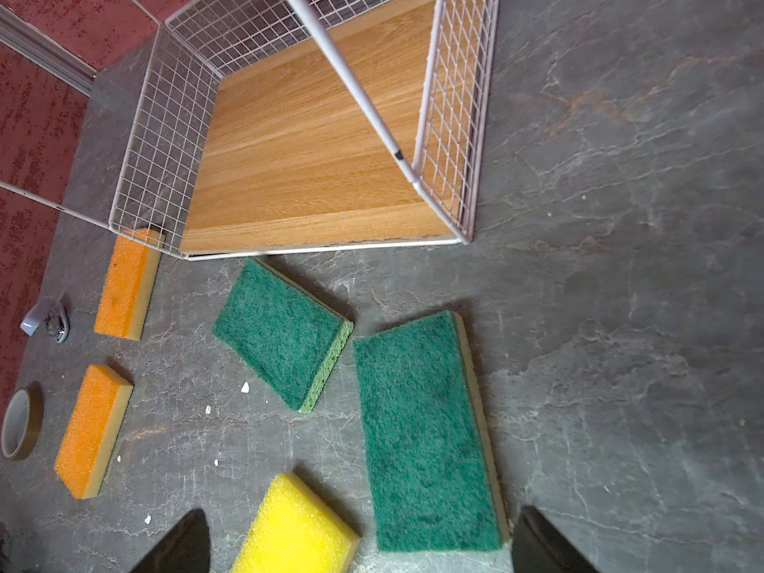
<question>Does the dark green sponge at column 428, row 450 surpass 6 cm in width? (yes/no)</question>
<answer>yes</answer>
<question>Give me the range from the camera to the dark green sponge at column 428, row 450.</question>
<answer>21.6 cm</answer>
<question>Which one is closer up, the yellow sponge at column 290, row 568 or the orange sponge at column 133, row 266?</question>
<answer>the yellow sponge</answer>
